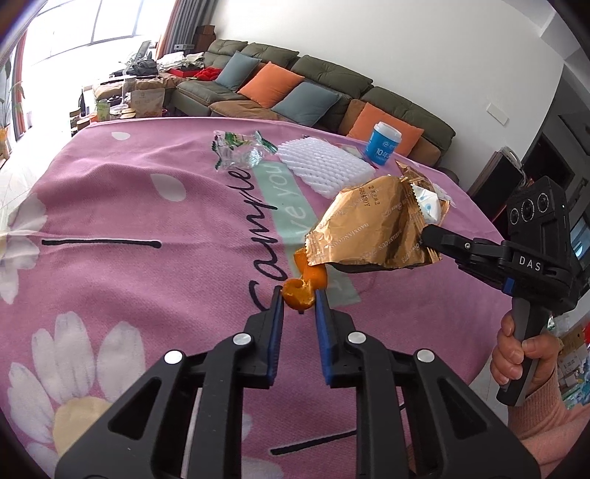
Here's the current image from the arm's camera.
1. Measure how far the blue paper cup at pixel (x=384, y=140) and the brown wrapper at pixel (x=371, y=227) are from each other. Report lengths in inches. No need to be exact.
12 in
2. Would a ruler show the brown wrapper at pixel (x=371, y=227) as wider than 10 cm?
Nope
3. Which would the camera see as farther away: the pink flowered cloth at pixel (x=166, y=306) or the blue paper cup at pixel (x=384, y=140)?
The blue paper cup
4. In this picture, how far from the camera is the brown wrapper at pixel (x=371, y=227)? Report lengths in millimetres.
150 mm
